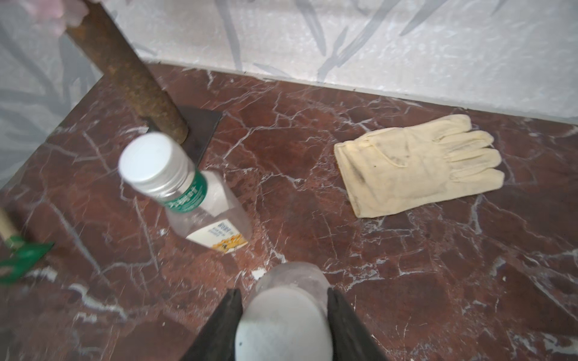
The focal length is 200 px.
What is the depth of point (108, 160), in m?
0.41
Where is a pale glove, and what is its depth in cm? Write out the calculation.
Position in the image: (404, 168)
Opposite edges: (344, 182), (487, 147)
Apparent size = sqrt((487 - 344)^2 + (182 - 147)^2) = 147 px
True size ≈ 23.7 cm
Distance from the camera = focal length * true size / apparent size = 200 * 23.7 / 147 = 32.2 cm
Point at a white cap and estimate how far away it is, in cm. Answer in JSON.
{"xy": [153, 162], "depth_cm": 13.9}
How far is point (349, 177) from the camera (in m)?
0.34
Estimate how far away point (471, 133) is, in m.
0.34
